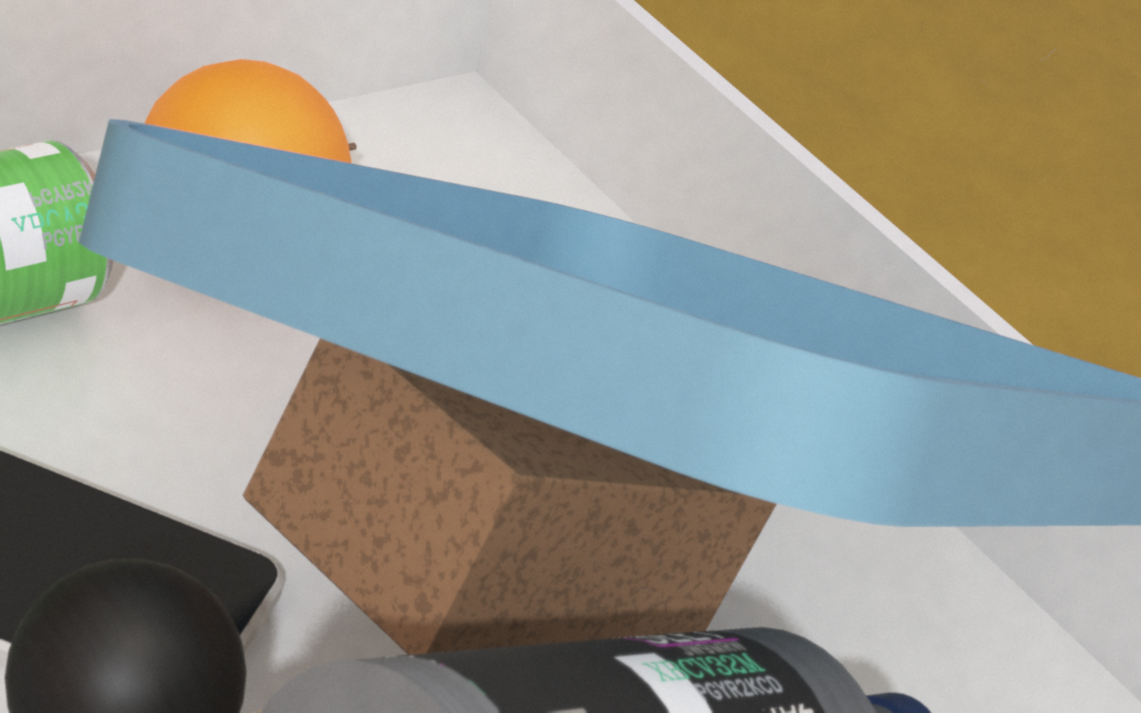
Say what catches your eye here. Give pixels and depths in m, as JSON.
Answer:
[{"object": "box", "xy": [489, 516], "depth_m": 0.549}]

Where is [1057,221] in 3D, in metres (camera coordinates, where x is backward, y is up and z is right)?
(-0.955, 0.054, 0.195)

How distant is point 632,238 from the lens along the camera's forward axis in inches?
30.65

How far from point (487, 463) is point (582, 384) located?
0.193ft

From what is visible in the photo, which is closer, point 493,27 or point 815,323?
point 815,323

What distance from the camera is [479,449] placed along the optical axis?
553mm

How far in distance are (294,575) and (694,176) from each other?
0.232 metres

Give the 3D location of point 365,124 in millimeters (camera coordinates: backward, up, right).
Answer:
(-895, 87, -77)

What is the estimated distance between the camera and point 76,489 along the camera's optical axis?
0.699 metres

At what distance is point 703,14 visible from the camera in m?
1.023

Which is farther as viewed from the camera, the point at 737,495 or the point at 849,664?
the point at 849,664

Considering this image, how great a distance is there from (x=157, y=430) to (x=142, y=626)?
0.195 meters

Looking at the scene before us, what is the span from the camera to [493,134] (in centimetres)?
90.9

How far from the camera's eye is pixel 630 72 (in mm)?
865

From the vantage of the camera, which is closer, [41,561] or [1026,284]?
[41,561]

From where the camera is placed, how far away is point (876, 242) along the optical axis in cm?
78.5

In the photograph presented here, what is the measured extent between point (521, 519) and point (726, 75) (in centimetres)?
46.6

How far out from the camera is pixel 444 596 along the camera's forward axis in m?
0.556
